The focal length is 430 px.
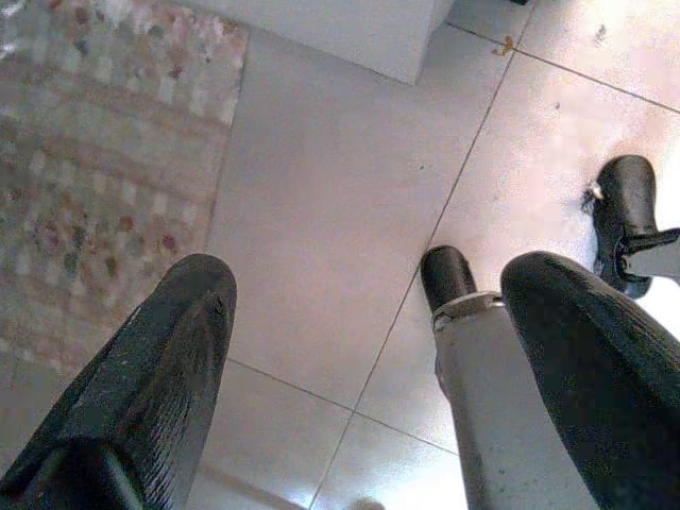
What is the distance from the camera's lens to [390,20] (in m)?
0.348

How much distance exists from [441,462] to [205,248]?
49.9 centimetres

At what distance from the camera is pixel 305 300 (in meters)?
0.656

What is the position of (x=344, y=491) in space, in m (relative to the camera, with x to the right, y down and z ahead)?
(0.000, 0.394, 0.716)

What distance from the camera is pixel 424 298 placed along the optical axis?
63.6 cm

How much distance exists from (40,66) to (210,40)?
275mm

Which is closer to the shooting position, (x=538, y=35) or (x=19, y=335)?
(x=538, y=35)

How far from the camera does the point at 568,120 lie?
0.565 metres

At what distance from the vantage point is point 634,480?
0.213 feet

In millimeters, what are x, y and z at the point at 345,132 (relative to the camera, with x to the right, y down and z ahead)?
(2, -168, 603)

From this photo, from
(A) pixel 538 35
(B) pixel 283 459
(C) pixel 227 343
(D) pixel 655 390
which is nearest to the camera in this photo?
(D) pixel 655 390

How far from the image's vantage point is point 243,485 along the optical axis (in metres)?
0.734

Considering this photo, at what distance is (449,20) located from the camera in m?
0.553

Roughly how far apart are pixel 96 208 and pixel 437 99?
53.6cm

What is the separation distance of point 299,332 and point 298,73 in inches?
14.76

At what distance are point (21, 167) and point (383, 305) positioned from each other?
1.984ft

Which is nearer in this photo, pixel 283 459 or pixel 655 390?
pixel 655 390

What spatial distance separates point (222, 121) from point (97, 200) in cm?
24.0

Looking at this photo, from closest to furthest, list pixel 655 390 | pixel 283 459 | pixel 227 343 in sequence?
pixel 655 390 < pixel 227 343 < pixel 283 459

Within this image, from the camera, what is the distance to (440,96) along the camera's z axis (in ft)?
1.896

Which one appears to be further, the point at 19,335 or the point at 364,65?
the point at 19,335

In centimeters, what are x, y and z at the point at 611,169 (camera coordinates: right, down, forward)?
(34.9, -11.0, 56.5)

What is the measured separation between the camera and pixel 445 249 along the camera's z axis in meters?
0.612
